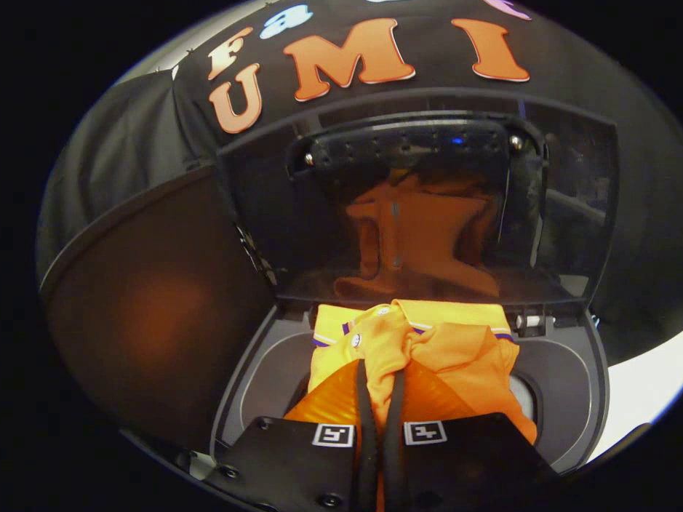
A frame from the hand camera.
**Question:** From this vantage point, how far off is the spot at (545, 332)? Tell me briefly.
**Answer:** It's roughly 20.5 cm from the lens.

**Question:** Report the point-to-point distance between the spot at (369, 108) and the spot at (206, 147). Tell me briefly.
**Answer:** Roughly 78.1 cm.

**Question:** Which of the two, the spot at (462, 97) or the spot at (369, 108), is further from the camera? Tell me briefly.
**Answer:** The spot at (369, 108), I'd say.

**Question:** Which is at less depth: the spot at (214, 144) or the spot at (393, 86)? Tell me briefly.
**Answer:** The spot at (393, 86), I think.

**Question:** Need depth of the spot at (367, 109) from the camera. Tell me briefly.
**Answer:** About 55.0 cm.

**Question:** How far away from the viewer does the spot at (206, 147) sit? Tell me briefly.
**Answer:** Maybe 83.8 cm.

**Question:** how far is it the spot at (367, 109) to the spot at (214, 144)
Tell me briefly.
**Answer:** 70.8 cm

